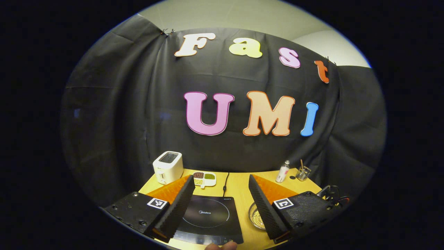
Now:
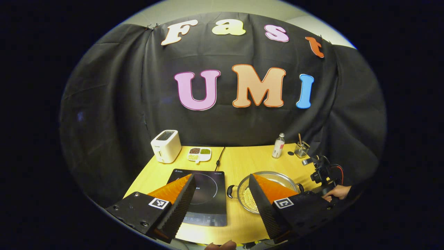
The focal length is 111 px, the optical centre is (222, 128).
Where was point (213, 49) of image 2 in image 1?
[229, 71]
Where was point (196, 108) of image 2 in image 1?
[204, 132]
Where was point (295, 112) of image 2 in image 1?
[298, 139]
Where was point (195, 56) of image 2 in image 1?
[210, 76]
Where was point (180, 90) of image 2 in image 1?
[189, 111]
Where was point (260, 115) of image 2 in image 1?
[267, 143]
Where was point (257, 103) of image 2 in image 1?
[266, 132]
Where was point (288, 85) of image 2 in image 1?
[296, 113]
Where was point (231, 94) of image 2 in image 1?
[241, 121]
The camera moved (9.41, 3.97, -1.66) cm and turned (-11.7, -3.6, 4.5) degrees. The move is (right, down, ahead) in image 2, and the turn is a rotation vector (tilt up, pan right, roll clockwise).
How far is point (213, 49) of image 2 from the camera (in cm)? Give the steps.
In image 1: (229, 71)
Lens distortion: too large to triangulate
Estimated depth ≈ 50.2 cm
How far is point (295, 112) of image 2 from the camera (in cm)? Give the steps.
In image 1: (298, 139)
Lens distortion: too large to triangulate
Estimated depth ≈ 66.3 cm
